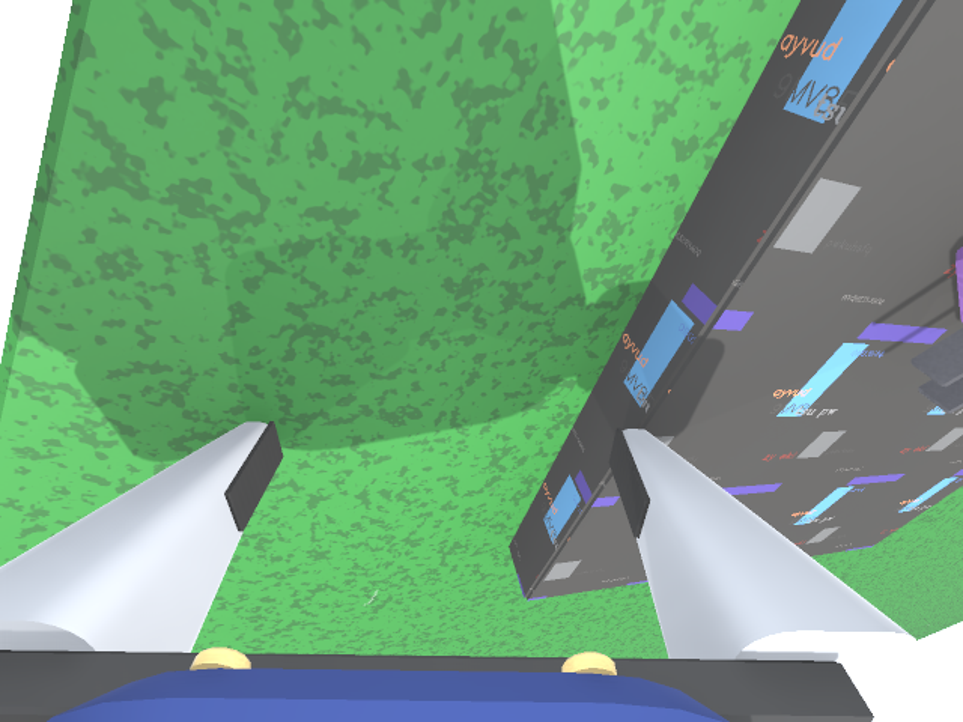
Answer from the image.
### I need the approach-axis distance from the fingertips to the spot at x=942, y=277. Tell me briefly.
Approximately 0.3 inches.

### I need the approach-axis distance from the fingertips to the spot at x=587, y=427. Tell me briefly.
Approximately 0.6 inches.

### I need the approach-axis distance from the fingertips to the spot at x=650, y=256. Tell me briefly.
Approximately 0.6 inches.

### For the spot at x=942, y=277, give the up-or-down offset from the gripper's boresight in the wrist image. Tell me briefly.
Just 1.3 inches up.

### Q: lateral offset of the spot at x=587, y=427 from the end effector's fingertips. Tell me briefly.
It comes to 1.3 inches right.

